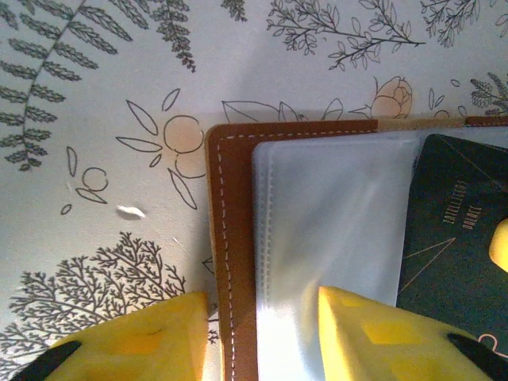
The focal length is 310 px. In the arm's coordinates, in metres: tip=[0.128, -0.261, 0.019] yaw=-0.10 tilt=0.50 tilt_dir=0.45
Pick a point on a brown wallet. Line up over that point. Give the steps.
Brown wallet: pixel (232, 143)
Where the gripper would land: (262, 304)
Error right in the image ≈ -0.007 m
Error up in the image ≈ 0.049 m
Image right, in the arm's axes = (cos(yaw), sin(yaw)) = (cos(-0.10), sin(-0.10)) = (0.995, -0.100)
Image up, in the arm's axes = (-sin(yaw), cos(yaw)) = (0.100, 0.995)
Move = error right * image right + error up * image up = -0.007 * (0.995, -0.100) + 0.049 * (0.100, 0.995) = (-0.002, 0.049) m
Goal = tip + move = (0.128, -0.261) + (-0.002, 0.049) = (0.126, -0.212) m
Distance to move = sqrt((-0.002)^2 + 0.049^2) = 0.049 m
Lined up already (within 0.02 m)? 0.049 >= 0.02, so no
